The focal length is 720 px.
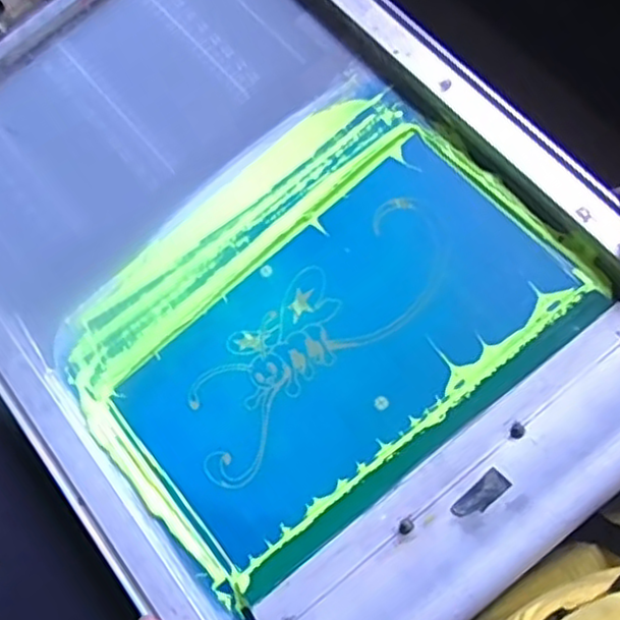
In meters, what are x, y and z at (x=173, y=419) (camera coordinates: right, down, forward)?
(-0.109, 0.088, 0.580)

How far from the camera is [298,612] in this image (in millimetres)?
491

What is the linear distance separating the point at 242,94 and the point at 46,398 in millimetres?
322

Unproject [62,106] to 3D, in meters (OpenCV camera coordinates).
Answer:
(-0.236, -0.194, 0.696)

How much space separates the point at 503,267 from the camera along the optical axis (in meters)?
0.58

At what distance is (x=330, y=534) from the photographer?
20.35 inches

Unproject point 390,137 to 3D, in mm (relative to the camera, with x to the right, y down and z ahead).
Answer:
(69, -148, 622)

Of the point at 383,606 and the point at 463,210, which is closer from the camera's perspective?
the point at 383,606

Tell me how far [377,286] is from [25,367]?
0.972 feet

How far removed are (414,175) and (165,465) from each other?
0.31 m

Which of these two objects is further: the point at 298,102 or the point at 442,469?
the point at 298,102

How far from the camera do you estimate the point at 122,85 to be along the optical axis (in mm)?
696

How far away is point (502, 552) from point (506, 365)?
140 millimetres

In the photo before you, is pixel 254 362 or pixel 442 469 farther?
pixel 254 362

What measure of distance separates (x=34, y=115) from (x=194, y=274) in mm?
244

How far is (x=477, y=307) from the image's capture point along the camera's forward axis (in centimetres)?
56.8

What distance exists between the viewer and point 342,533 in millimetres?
509

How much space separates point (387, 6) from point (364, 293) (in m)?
0.26

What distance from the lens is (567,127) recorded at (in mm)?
1579

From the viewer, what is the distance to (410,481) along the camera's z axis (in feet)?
1.69

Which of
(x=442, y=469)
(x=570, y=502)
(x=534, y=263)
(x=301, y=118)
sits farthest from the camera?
(x=301, y=118)

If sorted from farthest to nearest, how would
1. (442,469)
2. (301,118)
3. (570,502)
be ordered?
(301,118), (442,469), (570,502)

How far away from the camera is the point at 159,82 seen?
69.2 centimetres
